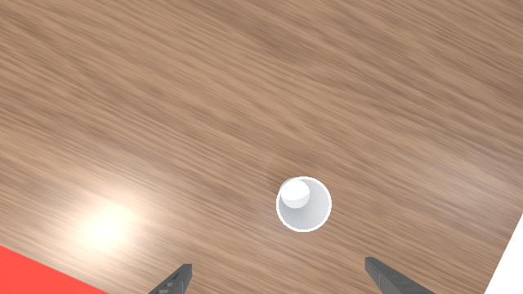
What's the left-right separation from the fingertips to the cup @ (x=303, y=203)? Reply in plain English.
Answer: About 6 cm right, I think.
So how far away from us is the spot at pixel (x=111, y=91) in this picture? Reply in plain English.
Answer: Somewhere near 44 cm.
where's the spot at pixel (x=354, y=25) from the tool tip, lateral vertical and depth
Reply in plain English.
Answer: It needs 14 cm right, 25 cm up and 29 cm forward.
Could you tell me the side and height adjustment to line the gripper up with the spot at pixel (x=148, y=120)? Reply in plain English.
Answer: That's 18 cm left and 10 cm up.
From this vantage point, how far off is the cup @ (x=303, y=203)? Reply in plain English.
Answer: Roughly 45 cm.
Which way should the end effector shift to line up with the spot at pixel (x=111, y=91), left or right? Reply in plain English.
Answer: Should be left.
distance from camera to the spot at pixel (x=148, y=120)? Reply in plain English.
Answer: Roughly 44 cm.
